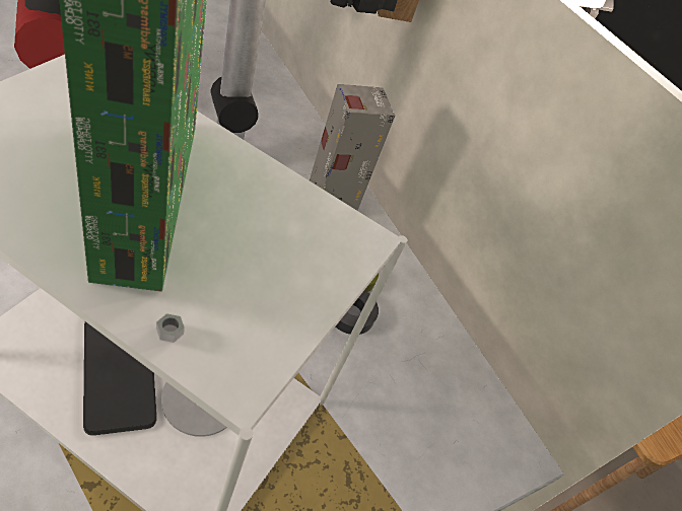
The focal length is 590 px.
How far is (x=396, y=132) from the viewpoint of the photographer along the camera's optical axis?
1.082m

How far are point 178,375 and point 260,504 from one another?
328 mm

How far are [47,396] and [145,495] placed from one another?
0.157 meters

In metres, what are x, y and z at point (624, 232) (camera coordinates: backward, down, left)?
(-0.724, -0.028, -0.343)

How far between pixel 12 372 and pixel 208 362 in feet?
1.275

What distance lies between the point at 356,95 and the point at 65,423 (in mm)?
548

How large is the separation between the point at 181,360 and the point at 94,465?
31.4 cm

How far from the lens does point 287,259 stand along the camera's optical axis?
466 millimetres

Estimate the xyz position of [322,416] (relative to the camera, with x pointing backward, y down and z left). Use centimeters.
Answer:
(-72.9, 19.8, 2.3)

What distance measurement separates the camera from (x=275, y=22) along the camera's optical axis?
55.41 inches

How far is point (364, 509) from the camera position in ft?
2.197

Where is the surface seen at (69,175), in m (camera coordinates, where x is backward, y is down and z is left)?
(-0.463, -0.063, 0.214)

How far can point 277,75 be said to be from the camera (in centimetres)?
117.5

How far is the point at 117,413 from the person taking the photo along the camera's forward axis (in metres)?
0.648

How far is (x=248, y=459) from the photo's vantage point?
661 millimetres

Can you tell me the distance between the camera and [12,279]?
0.741 metres

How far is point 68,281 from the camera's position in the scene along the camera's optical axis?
403 millimetres

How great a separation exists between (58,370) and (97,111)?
1.534ft
